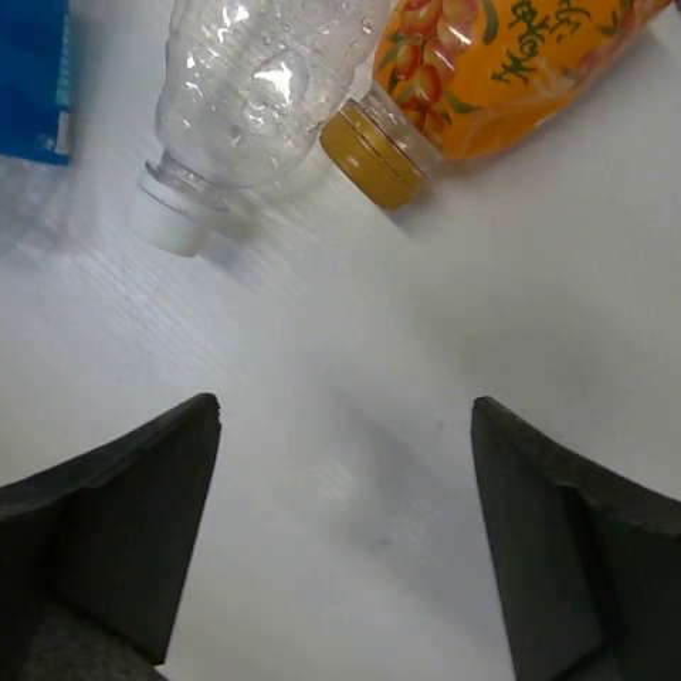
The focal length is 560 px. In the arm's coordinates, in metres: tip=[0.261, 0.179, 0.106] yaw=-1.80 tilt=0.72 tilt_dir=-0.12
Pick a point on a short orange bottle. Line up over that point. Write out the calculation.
Short orange bottle: at (473, 74)
Going straight down, the gripper lands at: (373, 347)
Error right in the picture ≈ 0.035 m
Error up in the picture ≈ 0.093 m
Picture right, in the arm's axes = (cos(yaw), sin(yaw)) = (cos(-1.80), sin(-1.80)) = (-0.227, -0.974)
Picture up, in the arm's axes = (-sin(yaw), cos(yaw)) = (0.974, -0.227)
Move = error right × picture right + error up × picture up = 0.035 × (-0.227, -0.974) + 0.093 × (0.974, -0.227) = (0.083, -0.055) m
Goal = tip + move = (0.261, 0.179) + (0.083, -0.055) = (0.344, 0.124) m
Distance to move = √(0.083² + (-0.055)²) = 0.100 m
Already lined up (within 0.02 m)? 0.100 ≥ 0.02, so no
